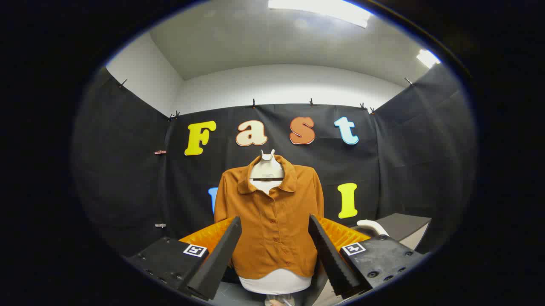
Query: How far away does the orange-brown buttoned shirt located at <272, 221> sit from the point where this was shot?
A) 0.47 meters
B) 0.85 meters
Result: A
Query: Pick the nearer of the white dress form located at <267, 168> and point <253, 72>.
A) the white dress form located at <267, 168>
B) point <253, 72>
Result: A
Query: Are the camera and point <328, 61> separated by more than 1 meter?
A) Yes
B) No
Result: A
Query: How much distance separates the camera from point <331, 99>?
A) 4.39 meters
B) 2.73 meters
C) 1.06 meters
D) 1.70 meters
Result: D
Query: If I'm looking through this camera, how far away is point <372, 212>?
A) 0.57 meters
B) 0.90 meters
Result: B
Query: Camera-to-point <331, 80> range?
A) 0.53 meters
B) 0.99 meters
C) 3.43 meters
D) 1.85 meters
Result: D
